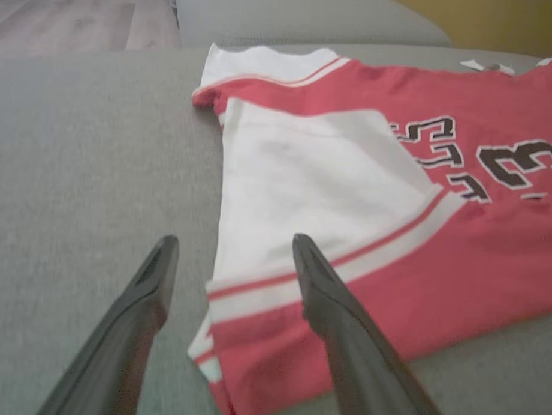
depth of the spot at (84, 15)
[metres]
1.562 meters.
How much distance separates the camera from the spot at (447, 405), in metres?
0.131 meters.
The spot at (511, 349) is less than 0.08 meters from camera, true? Reply YES or NO.
NO.
